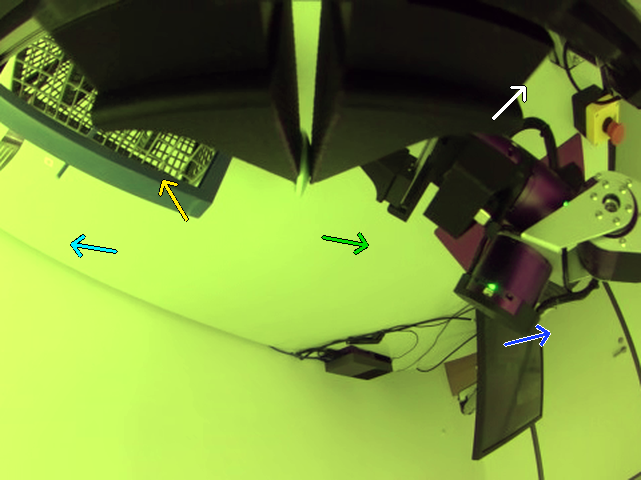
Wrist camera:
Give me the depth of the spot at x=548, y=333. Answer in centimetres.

182.8cm

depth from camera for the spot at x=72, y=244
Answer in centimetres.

43.8cm

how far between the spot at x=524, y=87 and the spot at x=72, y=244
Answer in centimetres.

79.6cm

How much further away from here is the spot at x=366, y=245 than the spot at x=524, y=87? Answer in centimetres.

22.1cm

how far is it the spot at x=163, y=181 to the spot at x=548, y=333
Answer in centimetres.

265.1cm

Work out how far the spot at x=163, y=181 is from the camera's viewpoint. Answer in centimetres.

14.4cm

